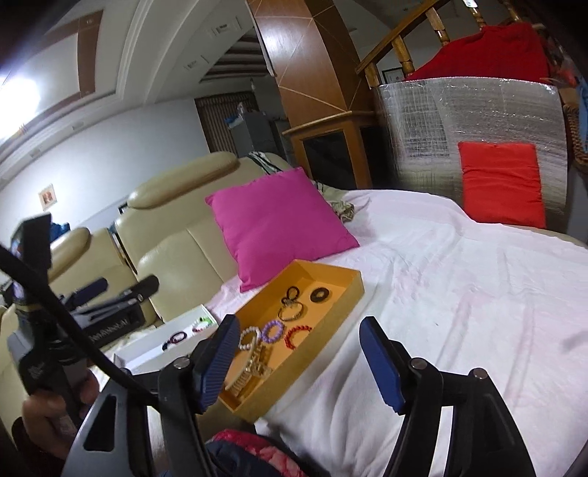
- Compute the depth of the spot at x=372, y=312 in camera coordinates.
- 43.1 centimeters.
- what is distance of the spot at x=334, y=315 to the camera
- It's about 41.0 centimeters away.
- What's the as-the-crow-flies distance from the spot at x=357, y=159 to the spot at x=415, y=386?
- About 107.5 centimeters, straight-line.
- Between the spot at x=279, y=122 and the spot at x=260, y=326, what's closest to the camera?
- That would be the spot at x=260, y=326.
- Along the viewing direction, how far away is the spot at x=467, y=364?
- The spot at x=467, y=364 sits about 25.5 centimeters away.
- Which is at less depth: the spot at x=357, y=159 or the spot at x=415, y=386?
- That's the spot at x=415, y=386.
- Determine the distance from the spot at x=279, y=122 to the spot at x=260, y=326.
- Somewhere around 498.4 centimeters.
